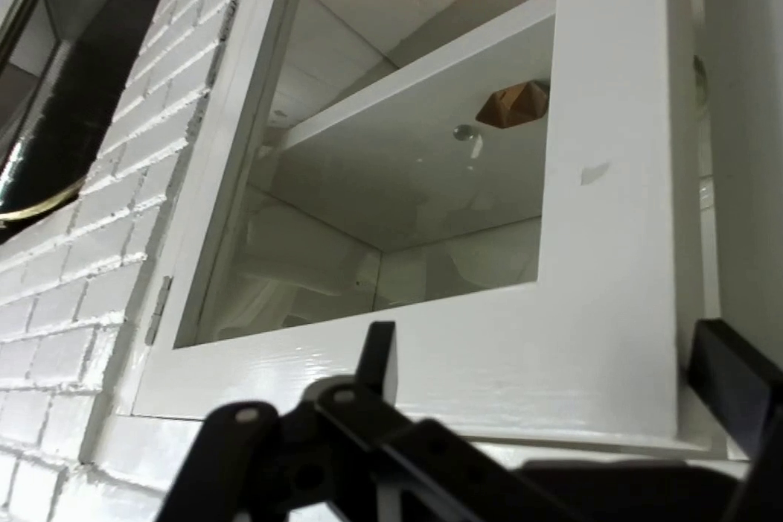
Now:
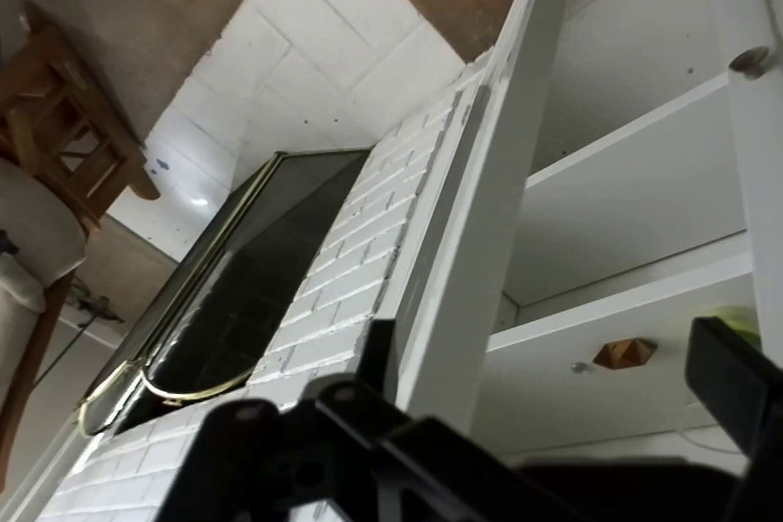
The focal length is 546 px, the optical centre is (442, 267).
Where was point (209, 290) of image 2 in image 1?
[50, 93]
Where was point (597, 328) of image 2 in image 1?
[478, 73]
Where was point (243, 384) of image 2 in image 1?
[75, 196]
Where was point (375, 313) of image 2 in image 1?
[211, 87]
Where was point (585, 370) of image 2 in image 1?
[470, 135]
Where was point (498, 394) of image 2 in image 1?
[373, 177]
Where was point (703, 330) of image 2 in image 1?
on the gripper
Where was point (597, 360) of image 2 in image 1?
[481, 117]
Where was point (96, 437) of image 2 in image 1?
out of view
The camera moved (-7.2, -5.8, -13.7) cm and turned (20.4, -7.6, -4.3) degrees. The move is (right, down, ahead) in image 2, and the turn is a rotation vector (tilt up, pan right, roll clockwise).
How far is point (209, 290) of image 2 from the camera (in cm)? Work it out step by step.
Match in image 1: (50, 93)
Lens distortion: small
With the camera's turn undone = (50, 93) rotated by (-20.4, 7.6, 4.3) degrees = (172, 276)
Disparity in x = 172 − 209 = -37 px
Pixels from centre = 172 − 442 = -270 px
Depth = (focal length × move right − pixels from centre × move ahead) ÷ disparity = (546 × (-7.2) − (-270) × (-13.7)) ÷ (-37) = (-3931.2 − 3699) ÷ (-37) = -7630.2 ÷ (-37) = 206.2 cm
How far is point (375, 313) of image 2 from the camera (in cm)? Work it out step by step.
Match in image 1: (211, 87)
Lens distortion: small
With the camera's turn undone = (211, 87) rotated by (-20.4, 7.6, 4.3) degrees = (308, 278)
Disparity in x = 308 − 375 = -67 px
Pixels from centre = 308 − 442 = -134 px
Depth = (focal length × move right − pixels from centre × move ahead) ÷ disparity = (546 × (-7.2) − (-134) × (-13.7)) ÷ (-67) = (-3931.2 − 1835.8) ÷ (-67) = -5767 ÷ (-67) = 86.1 cm
